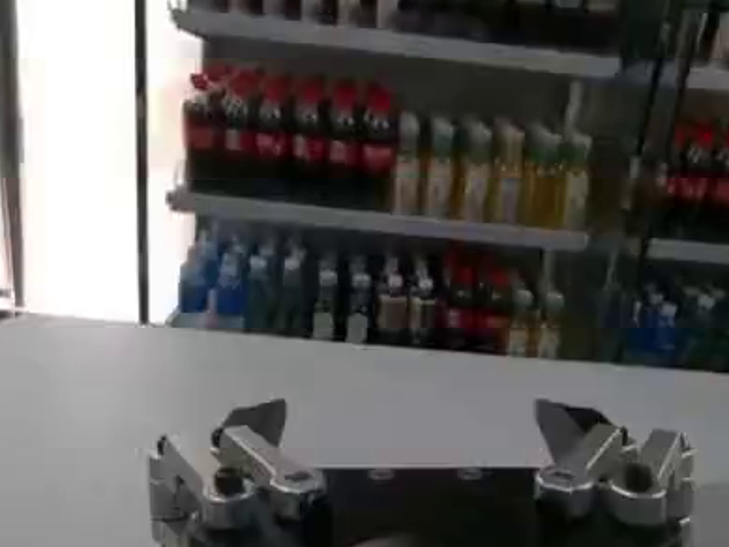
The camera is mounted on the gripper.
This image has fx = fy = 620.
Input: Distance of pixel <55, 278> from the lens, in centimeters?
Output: 202.3 cm.
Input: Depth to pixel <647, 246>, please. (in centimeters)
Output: 120.5 cm.
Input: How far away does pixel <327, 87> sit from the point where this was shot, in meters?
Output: 1.385 m.
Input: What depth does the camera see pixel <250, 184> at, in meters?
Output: 1.297 m.
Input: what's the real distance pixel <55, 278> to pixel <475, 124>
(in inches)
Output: 57.8 in.
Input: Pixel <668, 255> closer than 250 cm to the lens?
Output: Yes.
